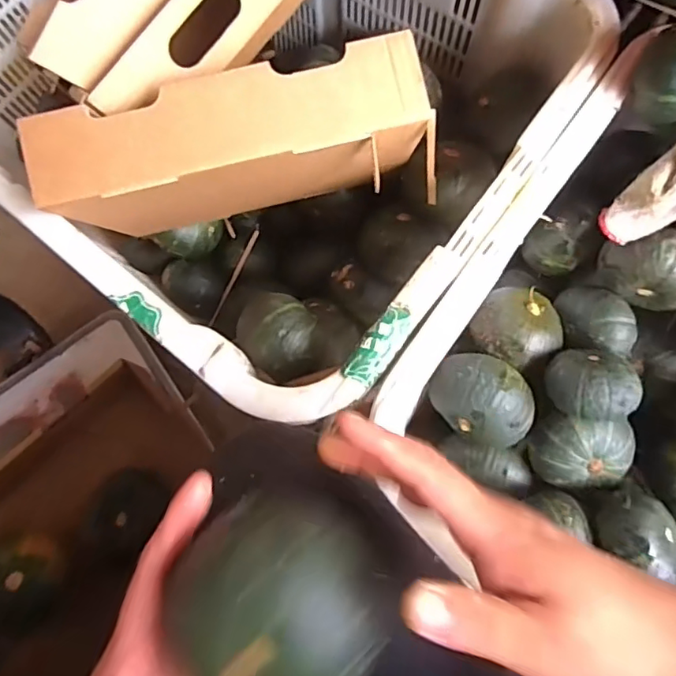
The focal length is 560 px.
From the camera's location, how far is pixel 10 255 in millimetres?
710

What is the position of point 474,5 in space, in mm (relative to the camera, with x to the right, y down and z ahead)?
(139, -342, 527)

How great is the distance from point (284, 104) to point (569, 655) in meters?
0.35

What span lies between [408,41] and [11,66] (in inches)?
23.55

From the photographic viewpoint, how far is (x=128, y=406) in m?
0.62

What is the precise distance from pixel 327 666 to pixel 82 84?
0.43 m

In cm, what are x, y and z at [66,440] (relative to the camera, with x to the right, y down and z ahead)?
(-28.9, 10.0, 61.3)

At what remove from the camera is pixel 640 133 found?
53.1cm

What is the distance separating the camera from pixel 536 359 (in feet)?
1.68

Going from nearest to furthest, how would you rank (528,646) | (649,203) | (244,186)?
(528,646) < (649,203) < (244,186)

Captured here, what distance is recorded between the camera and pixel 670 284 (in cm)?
47.3

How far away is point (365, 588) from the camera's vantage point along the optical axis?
24.5cm

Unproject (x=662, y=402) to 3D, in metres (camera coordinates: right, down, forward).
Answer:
(0.296, 0.052, 0.536)

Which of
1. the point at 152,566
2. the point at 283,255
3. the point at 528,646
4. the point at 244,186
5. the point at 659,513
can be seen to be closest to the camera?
the point at 528,646

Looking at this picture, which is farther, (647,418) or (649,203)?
(647,418)

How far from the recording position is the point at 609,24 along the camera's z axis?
0.44 m

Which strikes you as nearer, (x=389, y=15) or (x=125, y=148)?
(x=125, y=148)

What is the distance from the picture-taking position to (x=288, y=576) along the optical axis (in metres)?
0.23

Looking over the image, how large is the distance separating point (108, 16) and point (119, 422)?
1.335 ft

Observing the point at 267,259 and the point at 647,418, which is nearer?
the point at 647,418

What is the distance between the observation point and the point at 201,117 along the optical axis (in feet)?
1.26

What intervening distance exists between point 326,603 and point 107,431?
0.46 m
